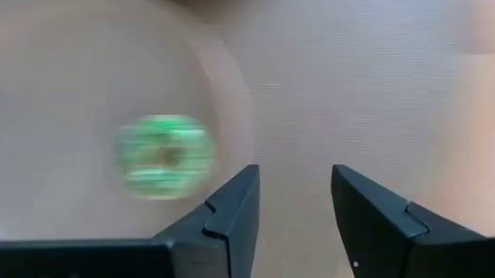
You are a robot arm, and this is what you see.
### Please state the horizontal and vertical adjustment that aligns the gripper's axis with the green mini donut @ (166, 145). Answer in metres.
0.079 metres left, 0.025 metres down.

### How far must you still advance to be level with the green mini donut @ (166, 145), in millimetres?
About 82 millimetres.

